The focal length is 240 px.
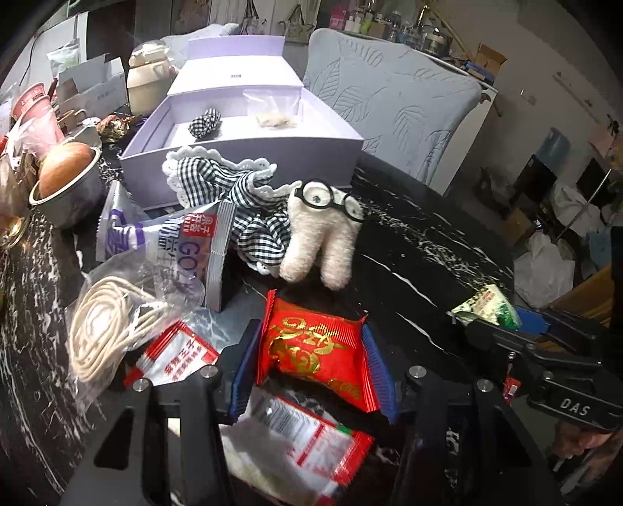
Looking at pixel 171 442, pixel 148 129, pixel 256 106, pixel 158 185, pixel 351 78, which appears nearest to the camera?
pixel 171 442

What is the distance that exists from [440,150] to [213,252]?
1.720ft

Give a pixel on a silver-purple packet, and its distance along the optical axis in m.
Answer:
(182, 248), 0.123 m

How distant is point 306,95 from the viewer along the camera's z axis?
0.304 meters

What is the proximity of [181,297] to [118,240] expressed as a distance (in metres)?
0.056

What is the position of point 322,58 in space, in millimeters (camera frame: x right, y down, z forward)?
(30, -518, 439)

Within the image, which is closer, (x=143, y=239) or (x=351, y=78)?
(x=143, y=239)

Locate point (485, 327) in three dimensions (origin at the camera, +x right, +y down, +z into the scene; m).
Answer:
(0.109, 0.040, 0.116)

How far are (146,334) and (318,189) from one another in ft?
0.411

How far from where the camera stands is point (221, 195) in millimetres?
140

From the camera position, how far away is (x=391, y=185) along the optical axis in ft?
0.868

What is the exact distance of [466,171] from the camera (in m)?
1.912

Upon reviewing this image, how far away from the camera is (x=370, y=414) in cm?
11.7

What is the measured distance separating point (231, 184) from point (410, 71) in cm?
55.9

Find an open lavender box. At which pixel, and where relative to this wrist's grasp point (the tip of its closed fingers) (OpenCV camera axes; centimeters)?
(319,163), offset (0.8, -12.7, 7.6)

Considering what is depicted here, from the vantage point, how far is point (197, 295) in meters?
0.129

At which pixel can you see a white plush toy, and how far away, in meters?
(323,241), 0.140 meters

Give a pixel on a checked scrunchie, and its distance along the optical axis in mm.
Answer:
[205, 122], 241 mm

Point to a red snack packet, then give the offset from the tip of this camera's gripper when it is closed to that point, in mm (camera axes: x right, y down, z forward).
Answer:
[315,359], offset (2, 5, -37)

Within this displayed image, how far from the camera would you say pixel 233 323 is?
139mm

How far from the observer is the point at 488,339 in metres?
0.113

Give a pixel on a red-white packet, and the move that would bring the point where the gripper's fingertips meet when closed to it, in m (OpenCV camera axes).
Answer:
[299, 432], offset (-0.005, 0.051, -0.031)

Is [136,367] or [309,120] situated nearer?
[136,367]
